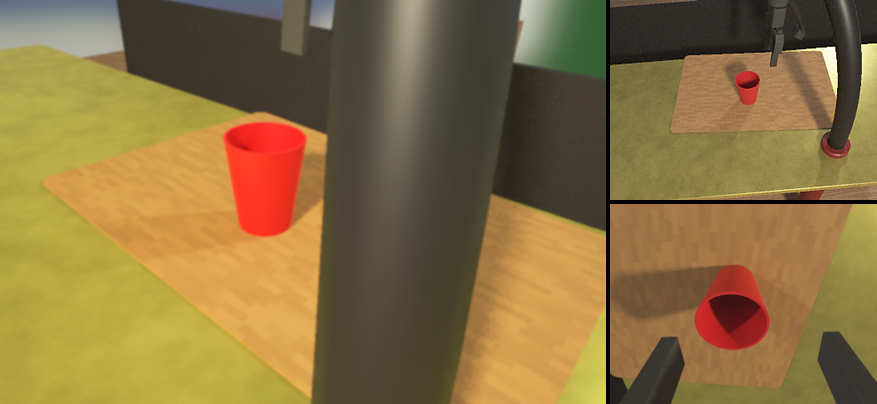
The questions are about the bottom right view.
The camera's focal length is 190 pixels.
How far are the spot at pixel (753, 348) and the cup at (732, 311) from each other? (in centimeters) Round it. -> About 13 cm.
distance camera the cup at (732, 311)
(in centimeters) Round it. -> Roughly 30 cm from the viewpoint.
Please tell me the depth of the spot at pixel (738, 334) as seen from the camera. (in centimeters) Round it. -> The depth is 26 cm.
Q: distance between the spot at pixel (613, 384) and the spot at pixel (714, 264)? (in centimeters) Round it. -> It's about 85 cm.
